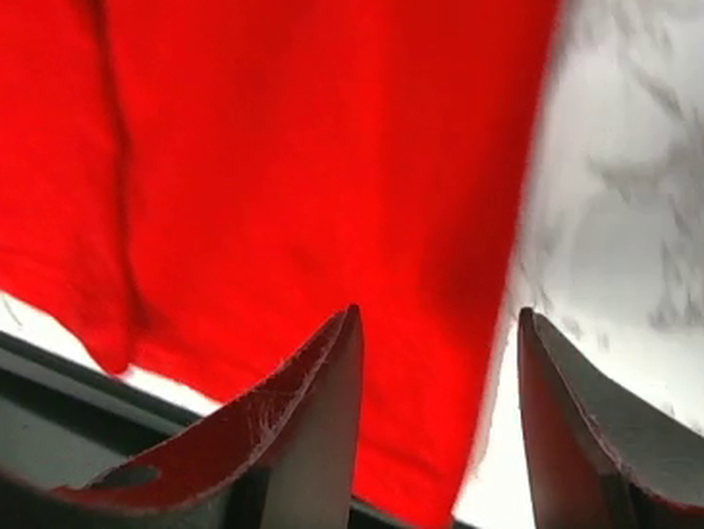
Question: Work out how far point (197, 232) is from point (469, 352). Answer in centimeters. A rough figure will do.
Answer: 8

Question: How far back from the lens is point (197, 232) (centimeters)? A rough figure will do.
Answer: 20

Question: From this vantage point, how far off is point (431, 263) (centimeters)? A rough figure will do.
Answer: 17

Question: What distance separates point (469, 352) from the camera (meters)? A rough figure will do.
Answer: 0.17

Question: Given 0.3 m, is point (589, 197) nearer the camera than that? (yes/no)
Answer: Yes.

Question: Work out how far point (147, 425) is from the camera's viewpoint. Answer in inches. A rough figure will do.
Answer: 11

